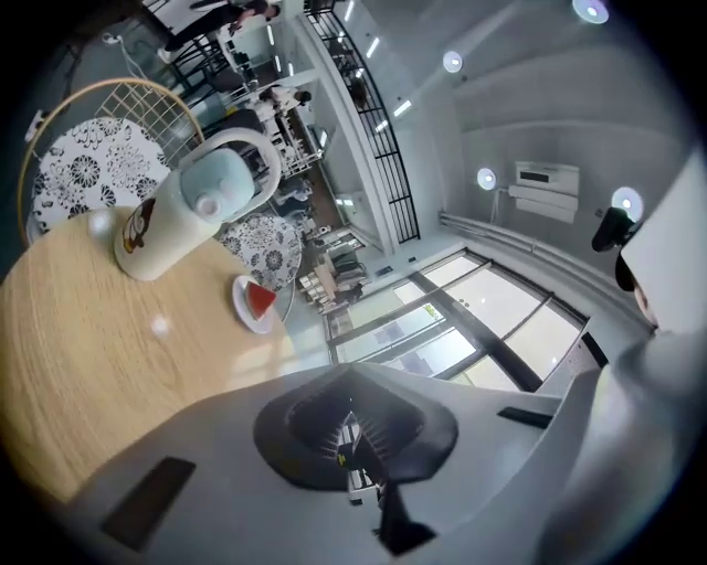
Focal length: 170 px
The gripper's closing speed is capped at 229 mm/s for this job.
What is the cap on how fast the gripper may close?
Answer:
The closing speed is capped at 229 mm/s.
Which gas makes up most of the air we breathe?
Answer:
Nitrogen
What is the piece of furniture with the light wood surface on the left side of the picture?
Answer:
A round table
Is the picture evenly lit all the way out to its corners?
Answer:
No, the corners fade to black around the wide, round lens view.
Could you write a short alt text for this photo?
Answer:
A tilted fisheye view from a gripper shows a wooden table with a pale bottle and a small dish in a large indoor space.
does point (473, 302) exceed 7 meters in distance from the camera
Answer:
No
